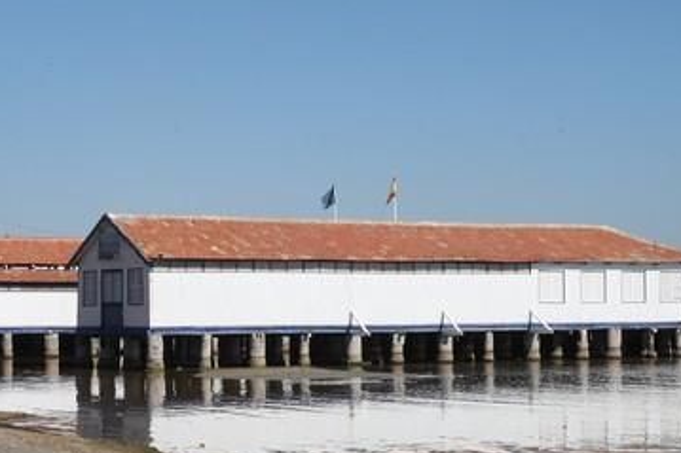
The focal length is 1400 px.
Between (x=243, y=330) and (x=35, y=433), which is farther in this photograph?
(x=243, y=330)

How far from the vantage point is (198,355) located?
52502 millimetres

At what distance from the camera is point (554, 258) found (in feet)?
193

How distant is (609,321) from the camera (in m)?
60.4

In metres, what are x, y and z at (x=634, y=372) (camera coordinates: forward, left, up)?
(52.16, -10.93, -5.44)

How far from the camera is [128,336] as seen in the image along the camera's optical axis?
51333 mm

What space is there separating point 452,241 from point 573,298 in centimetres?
588

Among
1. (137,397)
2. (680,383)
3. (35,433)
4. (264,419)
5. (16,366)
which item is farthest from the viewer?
(16,366)

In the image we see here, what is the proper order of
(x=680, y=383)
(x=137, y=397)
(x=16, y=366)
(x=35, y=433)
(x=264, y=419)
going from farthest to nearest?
(x=16, y=366), (x=680, y=383), (x=137, y=397), (x=264, y=419), (x=35, y=433)

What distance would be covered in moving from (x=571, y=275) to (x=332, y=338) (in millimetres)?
10624

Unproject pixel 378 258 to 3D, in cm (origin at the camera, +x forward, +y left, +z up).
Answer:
(5438, -147, -126)

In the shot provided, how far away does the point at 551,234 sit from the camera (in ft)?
204

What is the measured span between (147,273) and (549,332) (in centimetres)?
1828

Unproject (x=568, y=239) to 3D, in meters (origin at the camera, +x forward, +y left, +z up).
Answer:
(61.60, -9.95, -0.60)

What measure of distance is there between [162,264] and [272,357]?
24.6 feet

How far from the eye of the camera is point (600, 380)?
48.1 m

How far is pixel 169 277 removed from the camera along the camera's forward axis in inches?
1966

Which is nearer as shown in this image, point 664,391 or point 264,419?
point 264,419

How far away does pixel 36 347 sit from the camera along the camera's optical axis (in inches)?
2338

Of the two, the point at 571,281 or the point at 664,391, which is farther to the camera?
the point at 571,281

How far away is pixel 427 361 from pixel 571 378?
9892 mm

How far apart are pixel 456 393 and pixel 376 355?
54.1 ft

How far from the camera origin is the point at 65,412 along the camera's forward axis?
3362 centimetres
